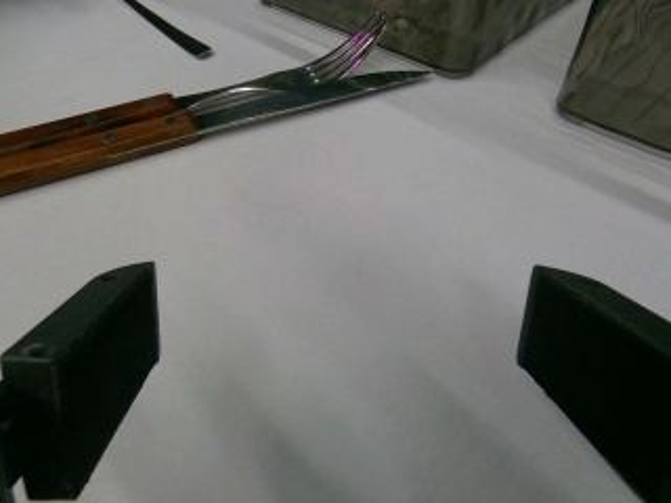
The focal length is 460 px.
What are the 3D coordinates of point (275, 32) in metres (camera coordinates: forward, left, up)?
(0.249, 0.033, 0.121)

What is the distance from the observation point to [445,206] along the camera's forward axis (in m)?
0.162

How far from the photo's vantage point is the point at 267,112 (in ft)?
0.637

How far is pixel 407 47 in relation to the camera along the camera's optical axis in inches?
8.57

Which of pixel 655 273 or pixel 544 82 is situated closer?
pixel 655 273

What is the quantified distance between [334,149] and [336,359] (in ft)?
0.299

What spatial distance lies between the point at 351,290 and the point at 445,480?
0.057m

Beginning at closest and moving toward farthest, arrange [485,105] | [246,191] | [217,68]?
[246,191]
[485,105]
[217,68]

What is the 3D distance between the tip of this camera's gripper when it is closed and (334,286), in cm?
3.0

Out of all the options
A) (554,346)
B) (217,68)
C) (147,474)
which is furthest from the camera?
(217,68)

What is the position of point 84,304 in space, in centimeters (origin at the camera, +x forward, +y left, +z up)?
(7.1, 4.1, -0.9)

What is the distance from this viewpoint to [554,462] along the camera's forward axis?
0.109m

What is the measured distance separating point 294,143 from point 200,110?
48 millimetres

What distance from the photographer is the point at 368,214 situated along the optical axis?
161 millimetres

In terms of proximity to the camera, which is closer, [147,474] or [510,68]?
[147,474]

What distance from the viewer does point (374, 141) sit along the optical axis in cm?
18.6

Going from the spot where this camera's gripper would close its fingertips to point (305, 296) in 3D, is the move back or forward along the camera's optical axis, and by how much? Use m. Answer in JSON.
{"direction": "forward", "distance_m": 0.028}

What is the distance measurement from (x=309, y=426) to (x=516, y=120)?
14.7cm

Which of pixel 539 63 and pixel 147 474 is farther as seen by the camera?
pixel 539 63

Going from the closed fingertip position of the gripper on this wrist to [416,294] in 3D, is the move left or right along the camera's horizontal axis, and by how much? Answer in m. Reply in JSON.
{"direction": "right", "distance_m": 0.026}

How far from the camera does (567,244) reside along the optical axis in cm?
15.0

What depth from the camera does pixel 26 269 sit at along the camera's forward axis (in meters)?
0.152

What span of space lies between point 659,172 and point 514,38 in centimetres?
9.7

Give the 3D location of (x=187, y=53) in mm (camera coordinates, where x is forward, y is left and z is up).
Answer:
(243, 81, 109)

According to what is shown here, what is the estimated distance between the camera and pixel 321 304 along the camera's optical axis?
0.454 ft

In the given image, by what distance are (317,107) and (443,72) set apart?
0.199 feet

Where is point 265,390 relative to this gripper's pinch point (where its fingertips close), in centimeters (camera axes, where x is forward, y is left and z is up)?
(0.9, 1.7, -3.1)
